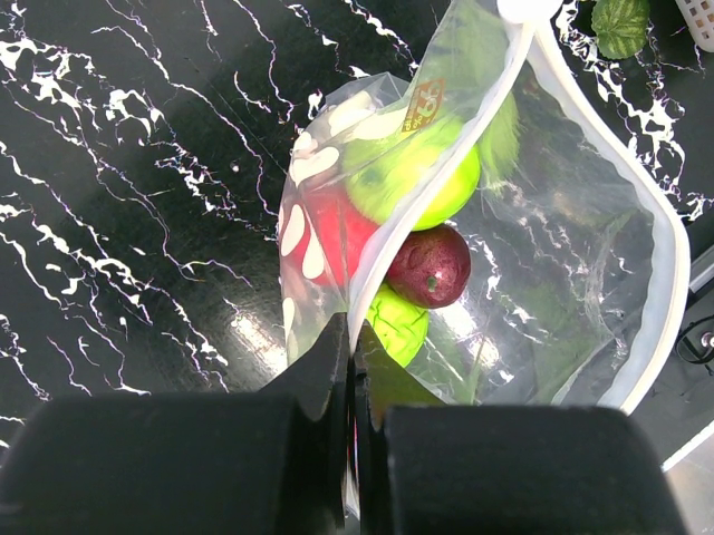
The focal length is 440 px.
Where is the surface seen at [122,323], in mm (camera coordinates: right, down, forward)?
(-194, 43, 354)

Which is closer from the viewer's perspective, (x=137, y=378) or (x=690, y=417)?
(x=137, y=378)

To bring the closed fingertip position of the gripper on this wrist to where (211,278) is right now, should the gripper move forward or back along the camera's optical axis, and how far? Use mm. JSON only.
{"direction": "forward", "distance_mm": 206}

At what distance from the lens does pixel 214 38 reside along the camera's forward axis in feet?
1.098

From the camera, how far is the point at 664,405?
39.3 cm

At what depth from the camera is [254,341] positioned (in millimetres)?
363

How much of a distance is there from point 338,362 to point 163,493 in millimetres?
71

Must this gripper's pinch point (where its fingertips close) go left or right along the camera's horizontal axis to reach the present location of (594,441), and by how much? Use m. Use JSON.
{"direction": "right", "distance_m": 0.020}

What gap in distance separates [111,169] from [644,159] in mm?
442

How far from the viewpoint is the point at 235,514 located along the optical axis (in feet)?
0.095

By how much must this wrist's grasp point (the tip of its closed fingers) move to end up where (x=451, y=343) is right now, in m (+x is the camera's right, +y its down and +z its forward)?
(0.082, 0.043, 0.228)

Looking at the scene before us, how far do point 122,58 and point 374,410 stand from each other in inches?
14.52

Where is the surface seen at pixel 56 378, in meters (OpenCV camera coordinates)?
(-0.249, 0.088, 0.355)

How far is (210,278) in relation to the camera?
0.355 meters

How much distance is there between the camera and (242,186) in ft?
1.144

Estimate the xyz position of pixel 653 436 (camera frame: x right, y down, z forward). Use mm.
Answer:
(271, 152, 396)

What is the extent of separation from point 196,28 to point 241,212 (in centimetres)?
14.5

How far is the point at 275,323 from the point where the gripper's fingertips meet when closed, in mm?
225

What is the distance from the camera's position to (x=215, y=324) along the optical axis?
1.179 feet

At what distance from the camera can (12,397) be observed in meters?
0.354

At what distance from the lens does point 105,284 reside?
0.350 m

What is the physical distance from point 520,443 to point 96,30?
0.414m

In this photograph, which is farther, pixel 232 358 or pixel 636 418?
pixel 636 418

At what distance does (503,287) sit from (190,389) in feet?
0.920

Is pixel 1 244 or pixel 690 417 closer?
pixel 1 244
